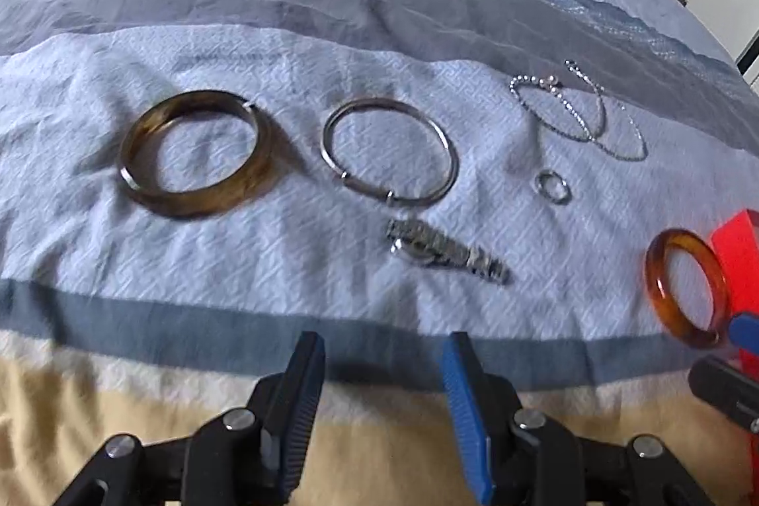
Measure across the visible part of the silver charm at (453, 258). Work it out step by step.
Real size ≈ 5.9 cm
Opposite edges: (386, 227), (505, 282)
Size in pixels = √((505 − 386)² + (282 − 227)²) = 131 px
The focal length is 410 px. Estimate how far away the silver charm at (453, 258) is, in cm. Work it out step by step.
Depth = focal length × real size ÷ size in pixels = 410 × 5.9 ÷ 131 = 18.5 cm
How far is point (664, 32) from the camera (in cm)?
46.1
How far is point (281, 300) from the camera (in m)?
0.146
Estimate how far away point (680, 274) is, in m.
0.201
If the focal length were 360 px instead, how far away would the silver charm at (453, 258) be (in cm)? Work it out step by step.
Depth = focal length × real size ÷ size in pixels = 360 × 5.9 ÷ 131 = 16.2 cm
